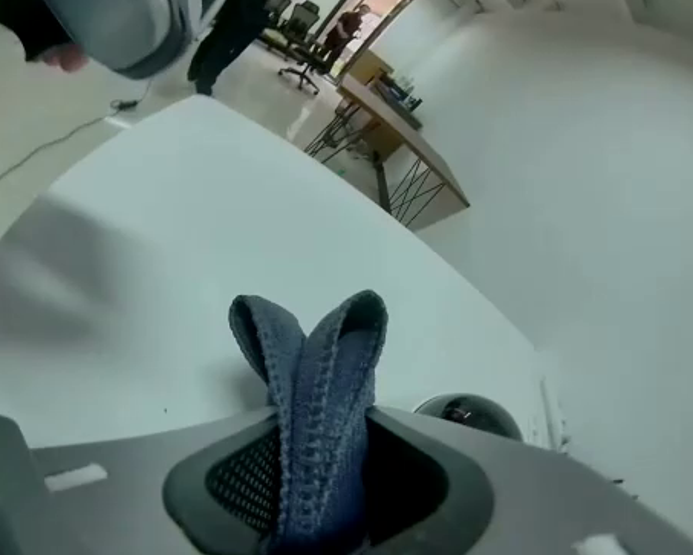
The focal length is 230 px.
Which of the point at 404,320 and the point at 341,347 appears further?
the point at 404,320

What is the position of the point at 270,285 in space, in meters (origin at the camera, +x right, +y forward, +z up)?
(-0.059, 0.173, -0.006)

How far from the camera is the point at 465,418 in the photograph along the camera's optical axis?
0.09 meters

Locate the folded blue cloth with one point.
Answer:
(308, 355)

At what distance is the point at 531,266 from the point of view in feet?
2.81

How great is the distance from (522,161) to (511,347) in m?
1.14

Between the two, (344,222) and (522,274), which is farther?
(522,274)

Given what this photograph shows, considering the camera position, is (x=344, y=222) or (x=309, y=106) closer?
(x=344, y=222)

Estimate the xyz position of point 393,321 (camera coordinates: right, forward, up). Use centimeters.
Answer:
(5.1, 24.5, -4.8)

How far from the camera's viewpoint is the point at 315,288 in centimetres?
20.1

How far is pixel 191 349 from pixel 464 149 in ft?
6.21

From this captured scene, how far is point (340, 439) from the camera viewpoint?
0.07 metres

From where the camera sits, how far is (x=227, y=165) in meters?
0.20

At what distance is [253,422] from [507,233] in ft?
4.19

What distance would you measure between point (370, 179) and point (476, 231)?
4.498 ft

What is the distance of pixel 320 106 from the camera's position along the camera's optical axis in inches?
98.40

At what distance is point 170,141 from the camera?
0.17 m

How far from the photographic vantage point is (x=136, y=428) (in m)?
0.08
